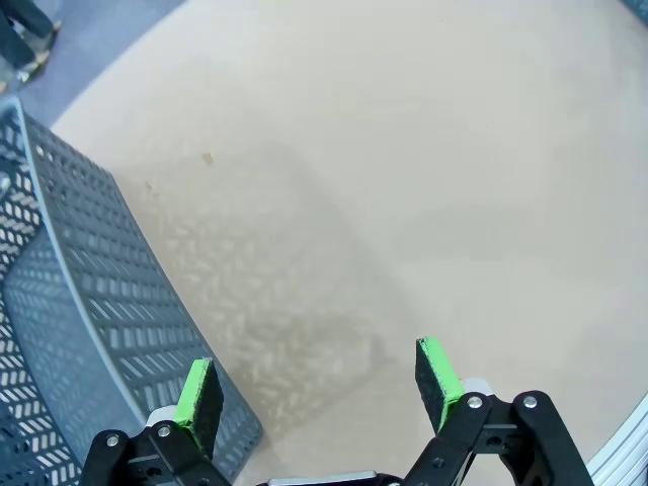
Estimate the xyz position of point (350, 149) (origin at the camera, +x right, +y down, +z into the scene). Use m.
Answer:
(0.020, -0.074, 0.276)

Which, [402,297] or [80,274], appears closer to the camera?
[80,274]

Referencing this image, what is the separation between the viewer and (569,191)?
251 millimetres

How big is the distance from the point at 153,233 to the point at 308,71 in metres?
0.190

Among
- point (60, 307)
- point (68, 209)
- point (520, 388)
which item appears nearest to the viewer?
point (68, 209)

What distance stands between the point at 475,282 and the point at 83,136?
39.2 centimetres

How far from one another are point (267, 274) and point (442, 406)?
0.187 meters

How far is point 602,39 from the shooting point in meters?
0.267

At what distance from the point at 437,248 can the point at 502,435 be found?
0.599 ft

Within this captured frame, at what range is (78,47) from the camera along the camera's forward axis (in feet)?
4.832

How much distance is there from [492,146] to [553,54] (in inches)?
5.36

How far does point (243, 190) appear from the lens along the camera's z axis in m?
0.280

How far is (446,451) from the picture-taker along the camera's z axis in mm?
74

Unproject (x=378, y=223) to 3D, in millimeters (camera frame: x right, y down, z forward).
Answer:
(38, -17, 265)

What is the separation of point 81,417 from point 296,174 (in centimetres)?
29.8

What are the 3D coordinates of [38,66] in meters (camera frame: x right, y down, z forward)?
(-1.695, -1.064, 1.494)

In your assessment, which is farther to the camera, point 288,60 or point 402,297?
point 288,60

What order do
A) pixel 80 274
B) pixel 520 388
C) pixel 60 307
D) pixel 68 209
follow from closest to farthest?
pixel 80 274
pixel 68 209
pixel 520 388
pixel 60 307

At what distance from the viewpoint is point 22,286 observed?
288mm

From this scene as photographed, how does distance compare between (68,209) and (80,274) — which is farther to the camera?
(68,209)

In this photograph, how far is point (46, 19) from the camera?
4.548 feet

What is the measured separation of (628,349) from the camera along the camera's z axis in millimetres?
226

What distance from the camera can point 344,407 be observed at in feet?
0.813
